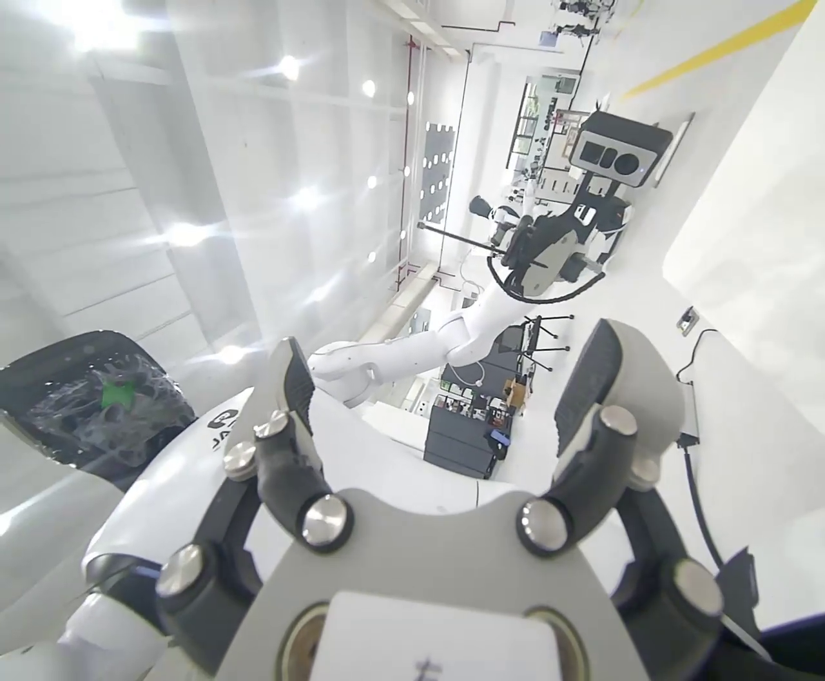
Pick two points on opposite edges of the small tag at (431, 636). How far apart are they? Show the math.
Actual size: about 3.7 cm
Opposite edges: (321, 636), (553, 636)
Size in the image = 553 - 321 = 232 px
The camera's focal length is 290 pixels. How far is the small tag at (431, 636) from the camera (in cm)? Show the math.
Distance from the camera = focal length * actual size / size in the image = 290 * 3.7 / 232 = 4.6 cm
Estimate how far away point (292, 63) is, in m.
4.382
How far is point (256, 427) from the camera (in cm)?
8.2
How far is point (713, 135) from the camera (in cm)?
172.3
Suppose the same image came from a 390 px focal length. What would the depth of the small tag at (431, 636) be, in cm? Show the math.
Distance from the camera = focal length * actual size / size in the image = 390 * 3.7 / 232 = 6.2 cm
